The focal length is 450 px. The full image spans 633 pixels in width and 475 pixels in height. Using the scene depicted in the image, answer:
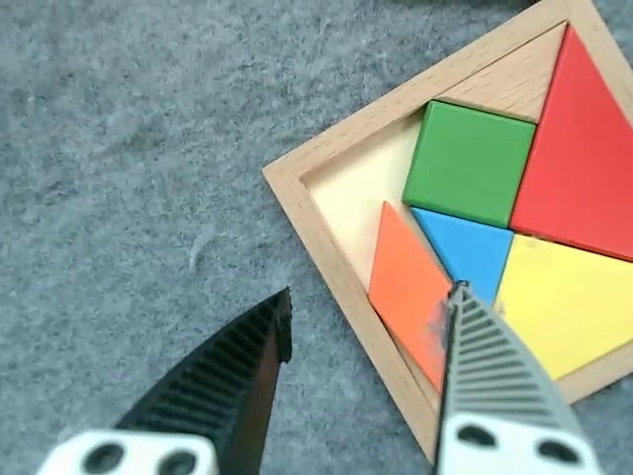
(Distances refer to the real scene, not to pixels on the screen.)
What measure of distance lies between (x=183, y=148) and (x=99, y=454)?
4.54 inches

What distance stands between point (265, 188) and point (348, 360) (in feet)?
0.227

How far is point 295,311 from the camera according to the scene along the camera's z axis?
163mm

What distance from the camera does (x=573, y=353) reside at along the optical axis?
0.146 m

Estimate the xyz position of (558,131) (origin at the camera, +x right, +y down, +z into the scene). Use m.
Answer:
(0.078, -0.035, 0.145)

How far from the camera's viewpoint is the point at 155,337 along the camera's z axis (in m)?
0.168

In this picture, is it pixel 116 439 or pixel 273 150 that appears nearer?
pixel 116 439

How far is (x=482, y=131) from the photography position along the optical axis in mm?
146

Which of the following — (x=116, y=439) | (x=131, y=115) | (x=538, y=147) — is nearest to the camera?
(x=116, y=439)

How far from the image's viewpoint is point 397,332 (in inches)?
5.94

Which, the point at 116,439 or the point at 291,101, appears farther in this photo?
the point at 291,101

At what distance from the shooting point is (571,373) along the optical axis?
0.147 metres

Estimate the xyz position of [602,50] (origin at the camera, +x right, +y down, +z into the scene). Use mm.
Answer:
(93, -60, 144)

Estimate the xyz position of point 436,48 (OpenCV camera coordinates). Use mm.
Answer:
(42, -66, 156)

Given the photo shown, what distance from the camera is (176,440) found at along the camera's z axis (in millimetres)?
75

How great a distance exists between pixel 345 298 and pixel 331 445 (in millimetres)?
56

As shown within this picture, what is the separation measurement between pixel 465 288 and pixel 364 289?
41 mm

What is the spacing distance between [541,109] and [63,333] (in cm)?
18.7

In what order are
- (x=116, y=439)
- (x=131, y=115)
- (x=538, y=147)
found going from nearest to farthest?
(x=116, y=439)
(x=538, y=147)
(x=131, y=115)

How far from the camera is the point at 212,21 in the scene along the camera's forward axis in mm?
163

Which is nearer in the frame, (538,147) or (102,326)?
(538,147)

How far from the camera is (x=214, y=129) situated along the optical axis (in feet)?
0.538
